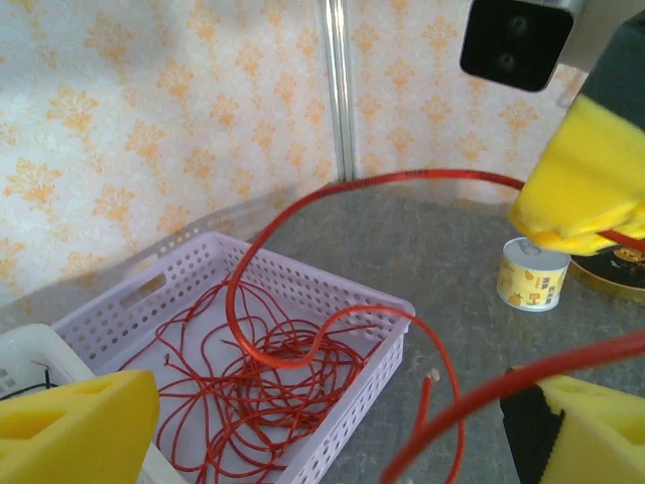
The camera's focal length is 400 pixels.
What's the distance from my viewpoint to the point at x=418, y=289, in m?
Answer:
Approximately 0.547 metres
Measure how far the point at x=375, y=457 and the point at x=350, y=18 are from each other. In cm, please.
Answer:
Approximately 70.8 centimetres
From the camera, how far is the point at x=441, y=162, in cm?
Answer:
Approximately 76.1 centimetres
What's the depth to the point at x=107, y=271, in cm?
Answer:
Approximately 53.7 centimetres
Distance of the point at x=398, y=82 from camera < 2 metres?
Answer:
Yes
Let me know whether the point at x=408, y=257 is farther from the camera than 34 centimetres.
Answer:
Yes
